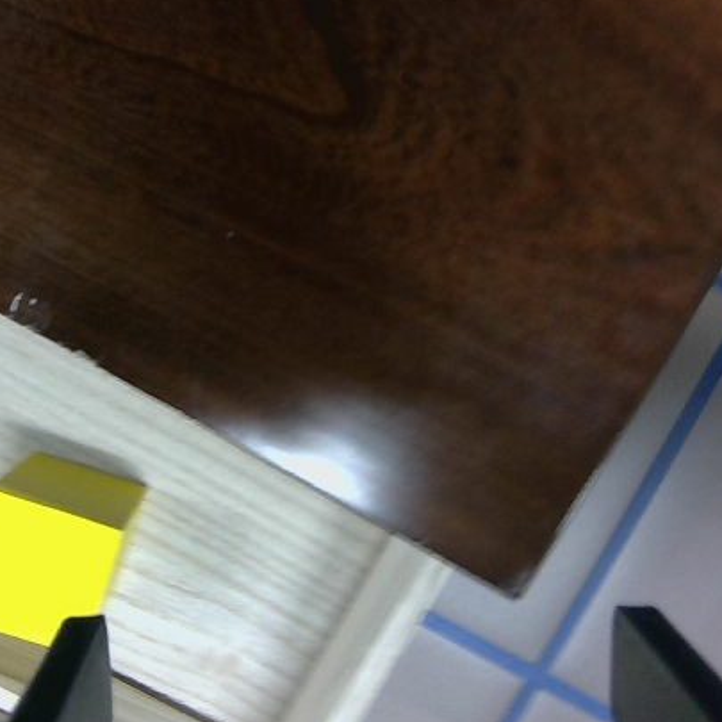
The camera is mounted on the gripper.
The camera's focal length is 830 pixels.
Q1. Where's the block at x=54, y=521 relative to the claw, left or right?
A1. The block at x=54, y=521? left.

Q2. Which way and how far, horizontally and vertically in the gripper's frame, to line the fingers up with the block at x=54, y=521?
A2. Move the gripper 0.096 m to the left and 0.024 m down.

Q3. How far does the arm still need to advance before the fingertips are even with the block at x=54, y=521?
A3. The block at x=54, y=521: 0.129 m.

